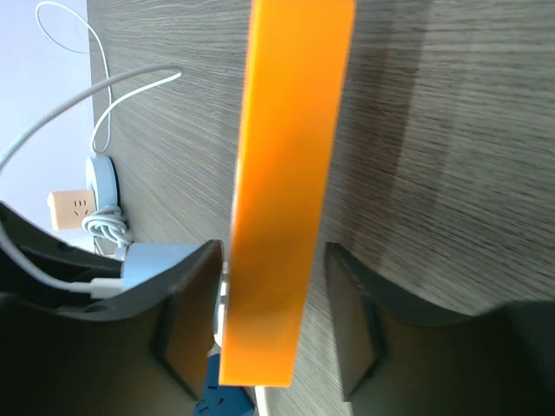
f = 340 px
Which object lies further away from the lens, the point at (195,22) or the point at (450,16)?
Of the point at (195,22) and the point at (450,16), the one with the larger depth is the point at (195,22).
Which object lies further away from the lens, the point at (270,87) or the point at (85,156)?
Of the point at (270,87) and the point at (85,156), the one with the larger depth is the point at (85,156).
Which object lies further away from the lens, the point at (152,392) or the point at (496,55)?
Of the point at (152,392) and the point at (496,55), the one with the larger depth is the point at (496,55).
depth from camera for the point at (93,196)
The distance between the lens and the point at (93,196) is 52 centimeters.
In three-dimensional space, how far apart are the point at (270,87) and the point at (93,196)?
The point at (93,196) lies at a distance from the point at (270,87) of about 50 centimeters.
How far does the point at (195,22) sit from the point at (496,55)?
distance from the point at (496,55) to the point at (195,22) is roughly 23 centimeters
